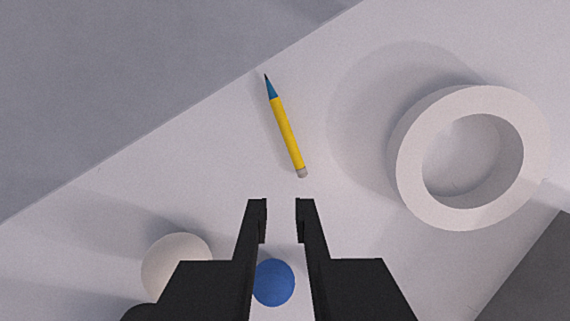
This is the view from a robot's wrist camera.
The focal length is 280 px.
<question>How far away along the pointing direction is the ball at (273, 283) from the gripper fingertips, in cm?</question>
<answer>The ball at (273, 283) is 8.9cm ahead.</answer>
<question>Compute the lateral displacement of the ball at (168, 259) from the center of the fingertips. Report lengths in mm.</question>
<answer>It's 85mm to the left.</answer>
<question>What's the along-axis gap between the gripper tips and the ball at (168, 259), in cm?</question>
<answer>I'd say 7.9cm.</answer>
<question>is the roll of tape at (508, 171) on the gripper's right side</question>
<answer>yes</answer>
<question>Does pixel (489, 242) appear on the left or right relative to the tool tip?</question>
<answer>Pixel (489, 242)? right.</answer>
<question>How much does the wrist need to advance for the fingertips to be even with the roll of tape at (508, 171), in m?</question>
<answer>0.104m.</answer>
